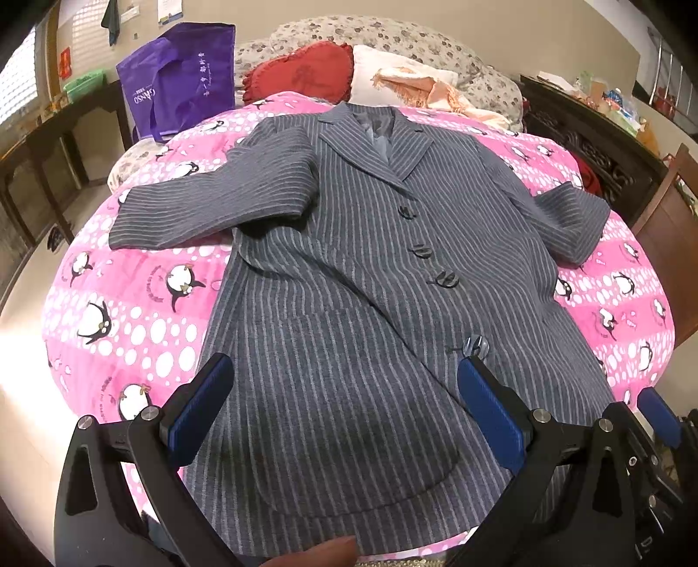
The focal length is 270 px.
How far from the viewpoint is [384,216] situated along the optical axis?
0.306 m

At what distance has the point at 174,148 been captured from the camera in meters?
0.389

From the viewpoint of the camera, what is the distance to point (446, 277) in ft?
0.745

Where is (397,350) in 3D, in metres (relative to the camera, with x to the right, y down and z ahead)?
(0.040, 0.051, 0.204)

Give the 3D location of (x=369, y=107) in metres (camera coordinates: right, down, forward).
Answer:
(0.047, -0.352, 0.447)

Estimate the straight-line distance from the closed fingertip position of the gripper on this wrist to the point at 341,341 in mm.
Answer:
73

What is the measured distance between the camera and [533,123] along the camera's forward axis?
0.915 metres

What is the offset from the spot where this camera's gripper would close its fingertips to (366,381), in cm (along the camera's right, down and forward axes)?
(1.5, 3.6, 5.9)

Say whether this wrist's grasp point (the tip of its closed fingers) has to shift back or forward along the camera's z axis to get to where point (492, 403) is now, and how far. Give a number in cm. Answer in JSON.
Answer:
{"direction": "back", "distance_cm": 5.4}

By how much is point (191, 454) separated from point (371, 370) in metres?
0.147

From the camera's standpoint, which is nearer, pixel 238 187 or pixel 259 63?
pixel 238 187

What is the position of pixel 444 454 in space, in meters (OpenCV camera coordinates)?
(0.069, 0.119, 0.152)

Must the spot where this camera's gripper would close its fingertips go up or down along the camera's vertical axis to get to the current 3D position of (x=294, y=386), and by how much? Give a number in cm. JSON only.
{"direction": "down", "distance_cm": 4.0}

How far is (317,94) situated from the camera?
0.760 meters

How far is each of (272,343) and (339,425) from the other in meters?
0.083

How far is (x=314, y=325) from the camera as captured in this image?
0.209 m

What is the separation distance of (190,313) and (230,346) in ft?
0.209

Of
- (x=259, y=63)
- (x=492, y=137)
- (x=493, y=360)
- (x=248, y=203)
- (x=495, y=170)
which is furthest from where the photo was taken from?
(x=259, y=63)

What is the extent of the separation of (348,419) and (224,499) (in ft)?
0.352

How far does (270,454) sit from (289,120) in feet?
1.531

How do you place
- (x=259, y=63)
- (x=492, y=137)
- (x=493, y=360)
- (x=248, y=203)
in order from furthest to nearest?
(x=259, y=63), (x=492, y=137), (x=248, y=203), (x=493, y=360)

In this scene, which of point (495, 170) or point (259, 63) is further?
point (259, 63)

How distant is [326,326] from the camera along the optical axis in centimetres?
20.8

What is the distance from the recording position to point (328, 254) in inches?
9.30

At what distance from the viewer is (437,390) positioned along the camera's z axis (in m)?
0.185

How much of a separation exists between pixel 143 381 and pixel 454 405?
25.8 cm

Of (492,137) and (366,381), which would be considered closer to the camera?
(366,381)
